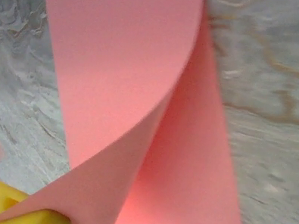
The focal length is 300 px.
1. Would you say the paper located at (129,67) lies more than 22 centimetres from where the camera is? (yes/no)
no
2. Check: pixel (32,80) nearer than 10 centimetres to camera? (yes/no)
no
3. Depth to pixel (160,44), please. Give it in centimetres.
Approximately 12.4 centimetres.
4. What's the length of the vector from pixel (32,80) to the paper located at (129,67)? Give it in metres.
approx 0.121 metres
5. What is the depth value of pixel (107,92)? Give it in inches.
About 6.3 inches from the camera.
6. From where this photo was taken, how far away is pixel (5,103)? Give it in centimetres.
29.4 centimetres, roughly.
